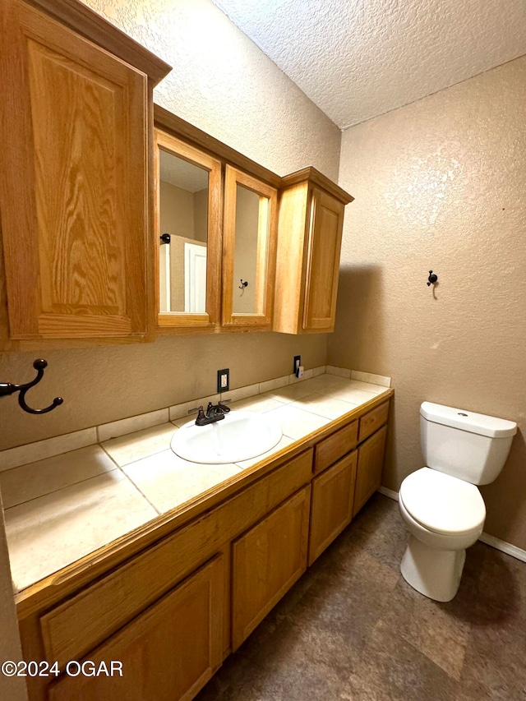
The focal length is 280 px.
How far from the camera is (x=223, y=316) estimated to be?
1.26 m

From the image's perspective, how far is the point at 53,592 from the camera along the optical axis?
546 mm

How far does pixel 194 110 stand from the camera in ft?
3.99

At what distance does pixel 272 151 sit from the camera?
1563 millimetres

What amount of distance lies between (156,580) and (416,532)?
3.77 ft

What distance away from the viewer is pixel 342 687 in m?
1.01

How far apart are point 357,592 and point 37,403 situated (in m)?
1.64

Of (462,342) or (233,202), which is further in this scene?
(462,342)

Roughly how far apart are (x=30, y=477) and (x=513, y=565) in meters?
2.35

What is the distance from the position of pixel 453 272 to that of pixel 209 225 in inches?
56.0

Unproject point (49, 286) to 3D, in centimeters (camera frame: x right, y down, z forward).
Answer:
(-51, -15, 66)

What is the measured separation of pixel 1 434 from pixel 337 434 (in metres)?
1.31

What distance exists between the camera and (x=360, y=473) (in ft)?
5.54

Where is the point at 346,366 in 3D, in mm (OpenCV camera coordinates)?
(652, 129, 2162)

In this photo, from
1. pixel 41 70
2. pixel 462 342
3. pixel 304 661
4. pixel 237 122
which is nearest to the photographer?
pixel 41 70

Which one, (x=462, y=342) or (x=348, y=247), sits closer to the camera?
(x=462, y=342)

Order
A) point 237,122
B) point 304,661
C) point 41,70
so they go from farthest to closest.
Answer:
point 237,122, point 304,661, point 41,70

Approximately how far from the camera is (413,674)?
1049 millimetres

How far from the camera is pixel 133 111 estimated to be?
2.41 ft

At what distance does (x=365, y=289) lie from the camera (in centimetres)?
200

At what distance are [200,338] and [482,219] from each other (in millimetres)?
1660

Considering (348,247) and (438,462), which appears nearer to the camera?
(438,462)

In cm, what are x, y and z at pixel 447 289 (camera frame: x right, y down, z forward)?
(110, -36, 166)
